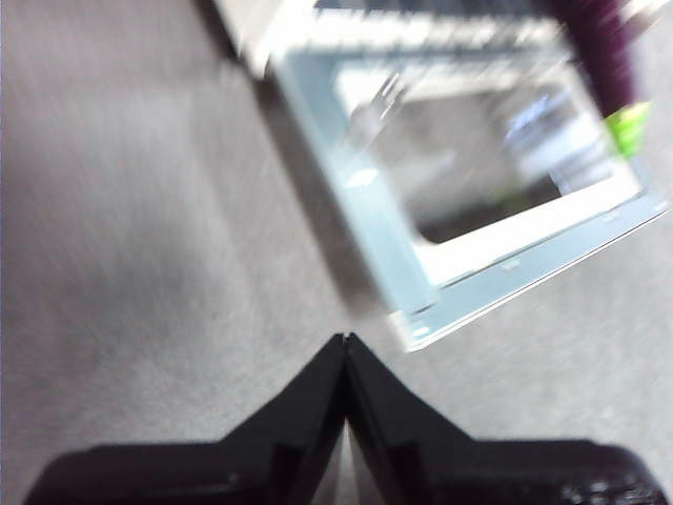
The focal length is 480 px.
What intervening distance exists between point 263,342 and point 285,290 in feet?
0.093

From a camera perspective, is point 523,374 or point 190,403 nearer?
point 190,403

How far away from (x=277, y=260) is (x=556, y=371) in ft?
0.681

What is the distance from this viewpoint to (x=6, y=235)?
0.185 m

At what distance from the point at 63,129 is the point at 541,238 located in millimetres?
250

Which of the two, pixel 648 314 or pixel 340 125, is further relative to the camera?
pixel 648 314

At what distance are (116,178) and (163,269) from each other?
46 millimetres

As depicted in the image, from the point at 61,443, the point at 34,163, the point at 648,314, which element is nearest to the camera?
the point at 61,443

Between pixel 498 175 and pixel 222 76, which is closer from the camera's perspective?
pixel 222 76

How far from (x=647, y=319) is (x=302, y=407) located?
0.401 metres

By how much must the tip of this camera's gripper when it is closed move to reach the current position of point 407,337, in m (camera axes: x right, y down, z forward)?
(0.026, 0.006, 0.079)

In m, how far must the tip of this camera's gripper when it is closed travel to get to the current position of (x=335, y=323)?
0.124

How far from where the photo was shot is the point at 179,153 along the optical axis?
0.231 metres

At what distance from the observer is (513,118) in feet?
1.263

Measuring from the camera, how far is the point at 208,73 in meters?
0.254

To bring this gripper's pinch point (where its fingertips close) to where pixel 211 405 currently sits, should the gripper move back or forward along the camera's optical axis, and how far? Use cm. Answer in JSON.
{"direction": "forward", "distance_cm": 8.1}

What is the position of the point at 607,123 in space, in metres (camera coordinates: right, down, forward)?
(0.164, -0.081, 0.300)

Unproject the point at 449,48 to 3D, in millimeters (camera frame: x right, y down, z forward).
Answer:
(68, -133, 311)

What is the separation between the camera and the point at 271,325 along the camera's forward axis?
22.9 cm

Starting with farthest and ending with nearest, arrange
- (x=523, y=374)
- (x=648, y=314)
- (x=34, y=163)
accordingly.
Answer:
(x=648, y=314) → (x=523, y=374) → (x=34, y=163)

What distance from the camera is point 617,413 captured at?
0.340 meters

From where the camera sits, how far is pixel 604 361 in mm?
350

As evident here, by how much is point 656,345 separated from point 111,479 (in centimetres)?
44.3

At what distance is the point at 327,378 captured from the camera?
0.102 metres

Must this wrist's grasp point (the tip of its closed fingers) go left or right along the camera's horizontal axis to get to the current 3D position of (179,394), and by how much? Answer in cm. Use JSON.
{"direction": "left", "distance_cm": 7.0}

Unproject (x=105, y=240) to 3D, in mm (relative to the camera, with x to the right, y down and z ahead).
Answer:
(-101, -5, 203)

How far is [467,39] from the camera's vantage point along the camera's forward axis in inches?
12.49
